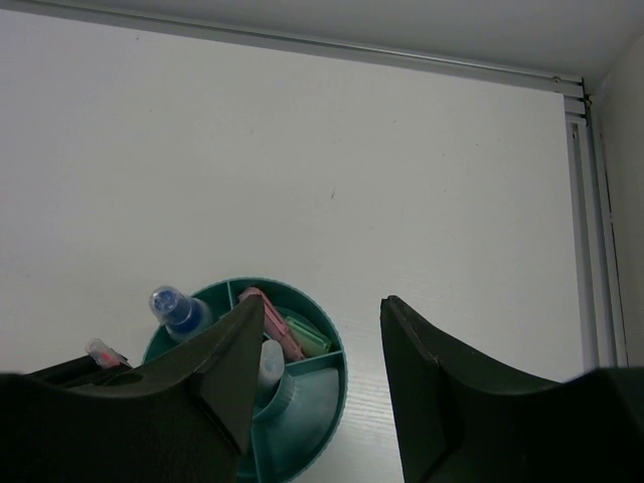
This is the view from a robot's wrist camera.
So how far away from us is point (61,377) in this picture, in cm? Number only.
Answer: 18.6
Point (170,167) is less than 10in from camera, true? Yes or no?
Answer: no
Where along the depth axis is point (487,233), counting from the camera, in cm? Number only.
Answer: 43.2
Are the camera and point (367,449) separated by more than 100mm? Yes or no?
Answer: yes
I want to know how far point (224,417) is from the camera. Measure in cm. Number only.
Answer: 8.9
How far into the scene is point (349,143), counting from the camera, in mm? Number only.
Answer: 479
